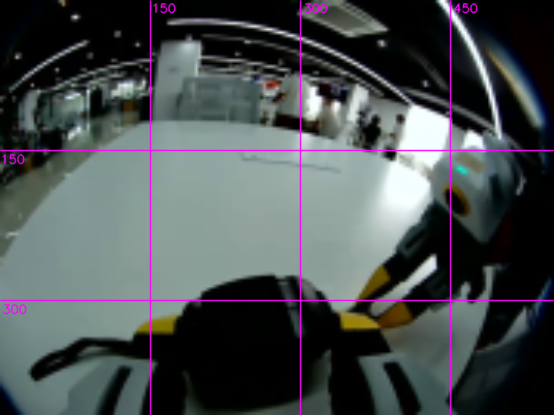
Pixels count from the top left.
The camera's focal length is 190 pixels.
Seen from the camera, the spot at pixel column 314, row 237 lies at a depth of 25 cm.
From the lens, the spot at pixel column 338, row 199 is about 37 cm away.
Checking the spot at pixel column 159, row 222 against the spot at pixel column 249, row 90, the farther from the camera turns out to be the spot at pixel column 249, row 90.
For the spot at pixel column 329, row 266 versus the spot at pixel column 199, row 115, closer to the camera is the spot at pixel column 329, row 266.
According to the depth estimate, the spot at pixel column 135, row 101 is 360 cm from the camera.
